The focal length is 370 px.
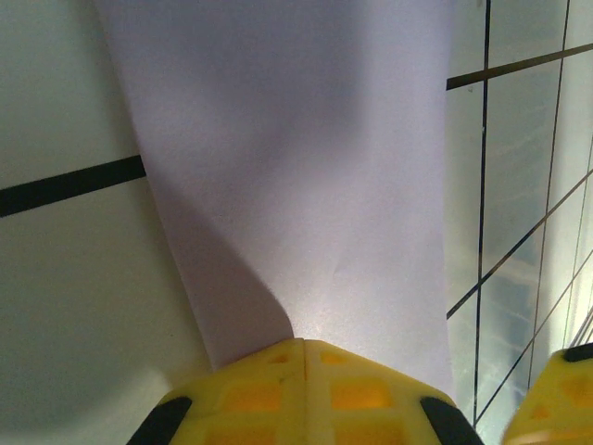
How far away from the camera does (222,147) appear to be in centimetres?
7.9

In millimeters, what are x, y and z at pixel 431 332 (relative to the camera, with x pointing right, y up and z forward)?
(60, -47, 160)

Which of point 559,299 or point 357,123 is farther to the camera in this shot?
point 559,299

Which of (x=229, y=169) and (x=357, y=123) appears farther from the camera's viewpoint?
(x=357, y=123)

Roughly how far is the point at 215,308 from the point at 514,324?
0.23m

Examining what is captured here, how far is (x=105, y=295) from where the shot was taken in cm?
6.7

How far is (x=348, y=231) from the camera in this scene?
11.2 cm

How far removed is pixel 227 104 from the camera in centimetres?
7.7

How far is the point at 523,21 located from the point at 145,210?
0.610 ft

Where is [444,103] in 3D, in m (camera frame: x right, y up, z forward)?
(0.054, 0.044, 0.132)

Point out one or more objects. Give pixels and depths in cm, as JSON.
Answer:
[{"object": "paper", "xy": [306, 166], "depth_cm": 9.5}]

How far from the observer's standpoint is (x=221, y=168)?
7.9cm

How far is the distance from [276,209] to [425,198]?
0.230 feet

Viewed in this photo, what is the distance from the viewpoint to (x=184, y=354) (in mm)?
81

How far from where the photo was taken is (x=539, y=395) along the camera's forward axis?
11.9cm

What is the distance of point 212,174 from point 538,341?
1.062 feet

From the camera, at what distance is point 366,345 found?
12.8cm

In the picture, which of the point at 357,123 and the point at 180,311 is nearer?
the point at 180,311
